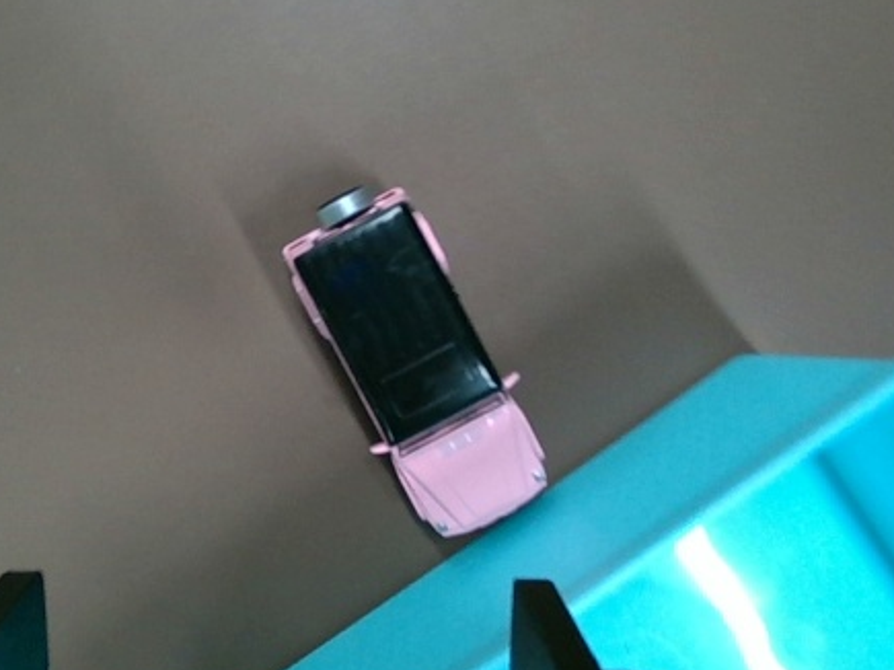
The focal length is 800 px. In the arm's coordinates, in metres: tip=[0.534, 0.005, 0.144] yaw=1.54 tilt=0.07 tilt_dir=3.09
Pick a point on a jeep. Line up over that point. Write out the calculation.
Jeep: pixel (410, 360)
Going straight down, the gripper lands at: (306, 438)
Offset right in the picture ~ 0.036 m
Offset up in the picture ~ 0.036 m
Picture right, in the arm's axes = (cos(yaw), sin(yaw)) = (cos(1.54), sin(1.54)) = (0.031, 1.000)
Picture up, in the arm's axes = (-sin(yaw), cos(yaw)) = (-1.000, 0.031)
Move = offset right * picture right + offset up * picture up = 0.036 * (0.031, 1.000) + 0.036 * (-1.000, 0.031) = (-0.035, 0.037) m
Target = tip + move = (0.534, 0.005) + (-0.035, 0.037) = (0.499, 0.042) m
Distance to move = sqrt((-0.035)**2 + 0.037**2) = 0.051 m
Already lined up (within 0.02 m)? 0.051 >= 0.02, so no
